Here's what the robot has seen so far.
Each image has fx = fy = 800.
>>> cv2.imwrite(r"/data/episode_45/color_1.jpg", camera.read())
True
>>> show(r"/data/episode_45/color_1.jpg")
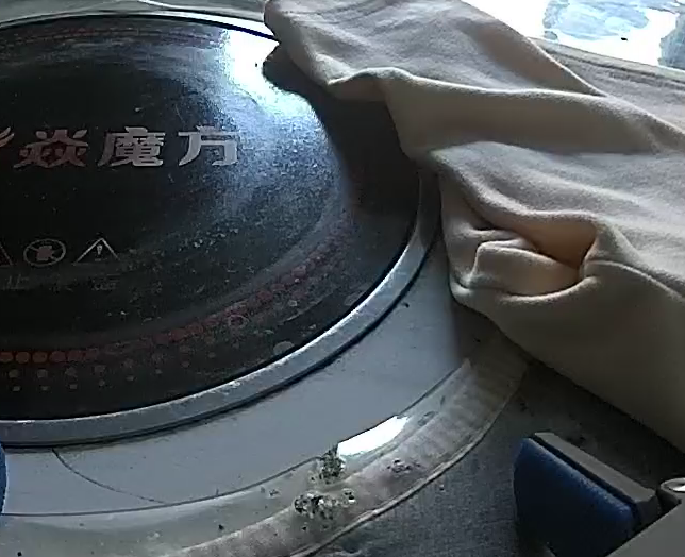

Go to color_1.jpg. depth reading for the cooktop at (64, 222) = 8.5 in
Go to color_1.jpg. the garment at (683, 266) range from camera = 7.3 in
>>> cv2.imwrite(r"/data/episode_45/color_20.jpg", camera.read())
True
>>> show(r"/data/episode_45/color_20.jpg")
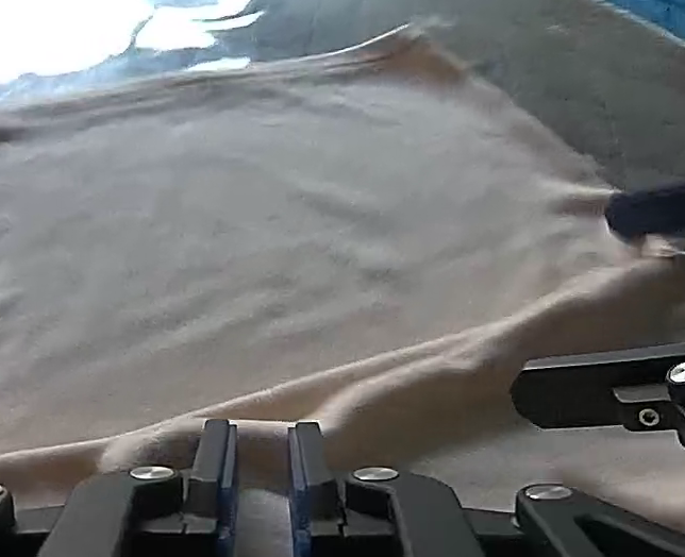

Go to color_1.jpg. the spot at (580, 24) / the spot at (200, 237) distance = 9.7 in
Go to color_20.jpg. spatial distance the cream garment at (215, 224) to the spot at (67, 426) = 4.0 in
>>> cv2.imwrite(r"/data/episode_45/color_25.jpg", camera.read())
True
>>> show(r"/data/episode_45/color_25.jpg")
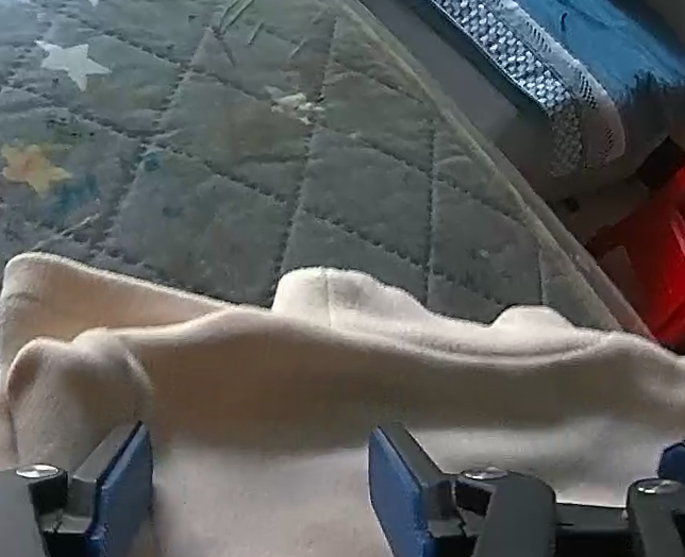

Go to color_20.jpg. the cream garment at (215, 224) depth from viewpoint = 10.7 in
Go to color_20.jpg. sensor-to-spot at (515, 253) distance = 11.1 in
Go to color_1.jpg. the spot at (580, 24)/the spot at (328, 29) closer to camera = the spot at (328, 29)
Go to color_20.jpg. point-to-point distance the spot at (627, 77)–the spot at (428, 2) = 5.5 in
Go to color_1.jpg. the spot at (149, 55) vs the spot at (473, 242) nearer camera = the spot at (473, 242)
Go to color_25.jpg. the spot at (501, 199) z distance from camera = 13.2 in
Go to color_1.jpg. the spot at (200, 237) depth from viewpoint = 8.5 in
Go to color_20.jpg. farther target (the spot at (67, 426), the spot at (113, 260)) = the spot at (113, 260)
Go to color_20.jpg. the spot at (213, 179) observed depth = 11.5 in
